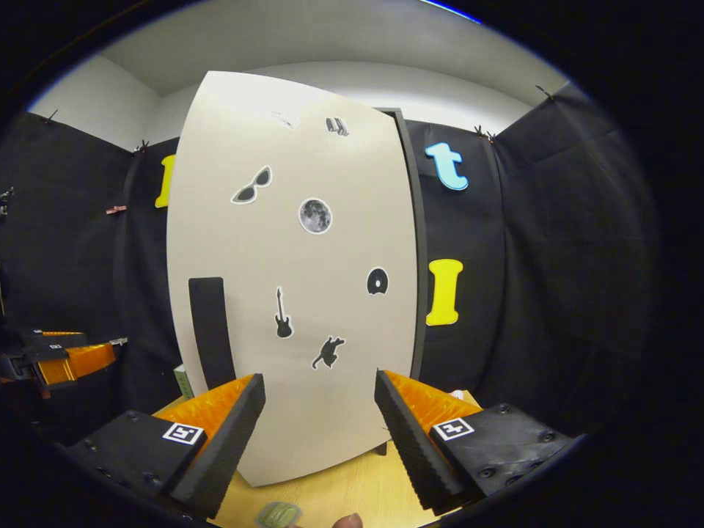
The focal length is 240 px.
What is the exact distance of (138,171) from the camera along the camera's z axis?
1.861 ft

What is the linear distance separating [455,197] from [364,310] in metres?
0.913

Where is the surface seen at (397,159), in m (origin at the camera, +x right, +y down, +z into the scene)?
(0.094, -0.224, 0.404)

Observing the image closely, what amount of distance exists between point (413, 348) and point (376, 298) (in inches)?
6.51

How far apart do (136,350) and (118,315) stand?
16.1cm

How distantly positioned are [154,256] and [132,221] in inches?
7.60

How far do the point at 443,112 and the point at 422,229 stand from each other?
1198 millimetres

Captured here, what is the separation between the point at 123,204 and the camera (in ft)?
1.779

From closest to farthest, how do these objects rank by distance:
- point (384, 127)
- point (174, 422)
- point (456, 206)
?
1. point (174, 422)
2. point (384, 127)
3. point (456, 206)

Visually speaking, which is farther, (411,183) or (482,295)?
(482,295)

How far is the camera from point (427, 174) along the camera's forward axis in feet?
3.184

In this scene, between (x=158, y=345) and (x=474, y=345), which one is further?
(x=474, y=345)

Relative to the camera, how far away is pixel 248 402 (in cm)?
10.2

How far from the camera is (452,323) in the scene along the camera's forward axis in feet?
3.331

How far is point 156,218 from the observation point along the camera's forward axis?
0.602 meters

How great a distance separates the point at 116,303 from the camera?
50.9cm

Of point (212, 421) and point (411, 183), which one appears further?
point (411, 183)

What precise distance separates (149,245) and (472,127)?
1722 mm

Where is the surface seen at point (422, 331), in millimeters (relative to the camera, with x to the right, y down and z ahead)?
(141, 145, 427)

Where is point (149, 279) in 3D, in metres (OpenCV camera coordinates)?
(-0.684, 0.055, 0.580)

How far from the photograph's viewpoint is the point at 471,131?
101.8cm

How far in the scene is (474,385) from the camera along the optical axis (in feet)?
3.490

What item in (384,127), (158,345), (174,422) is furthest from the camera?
(158,345)
